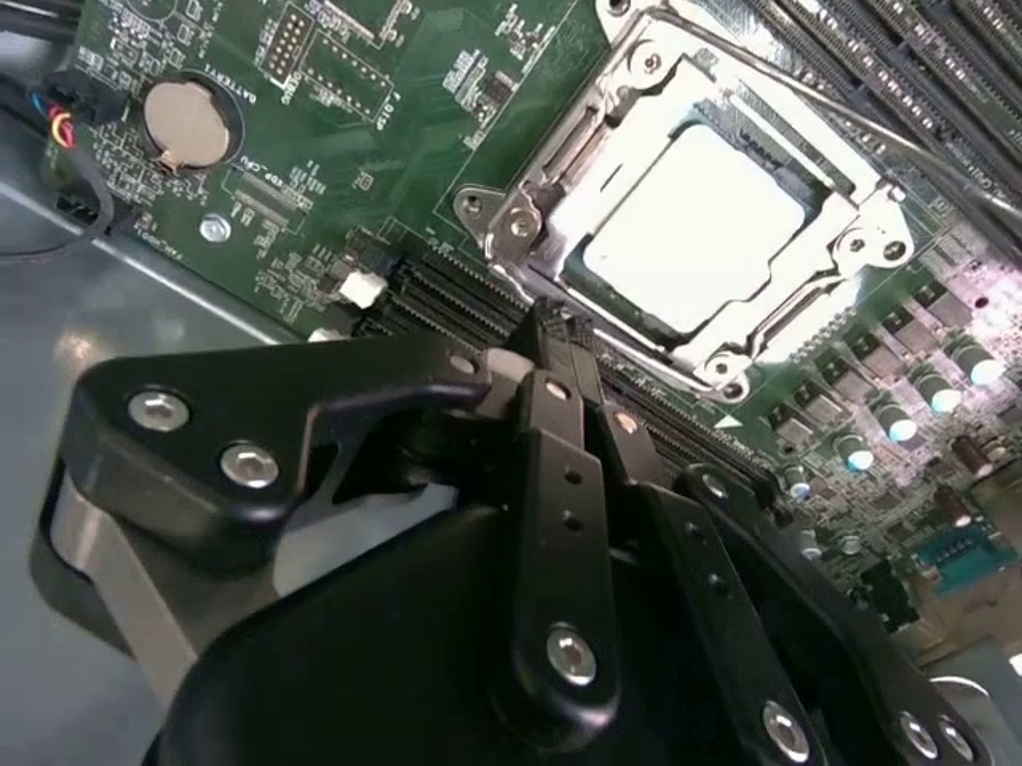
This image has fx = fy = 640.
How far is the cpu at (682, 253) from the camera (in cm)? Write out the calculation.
True span ≈ 4.3 cm
Opposite edges: (638, 307), (756, 166)
Span in the image = √((756 − 638)² + (307 − 166)²) = 184 px
Depth = focal length × true span ÷ span in the image = 640 × 4.3 ÷ 184 = 15.0 cm
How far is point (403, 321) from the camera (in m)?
0.175
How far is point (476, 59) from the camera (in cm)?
14.3
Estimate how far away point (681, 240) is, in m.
0.155
